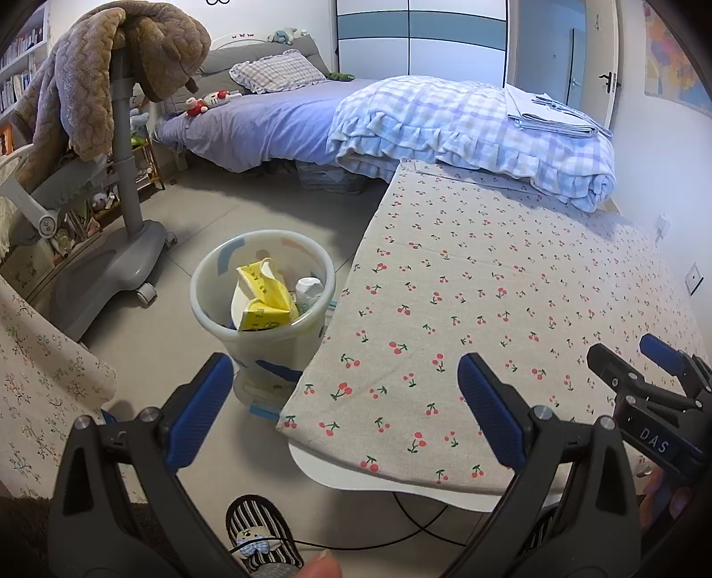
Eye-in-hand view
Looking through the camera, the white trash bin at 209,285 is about 34.7 centimeters away.
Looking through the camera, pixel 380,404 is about 20.5 centimeters away.
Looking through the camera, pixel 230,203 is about 108.7 centimeters away.
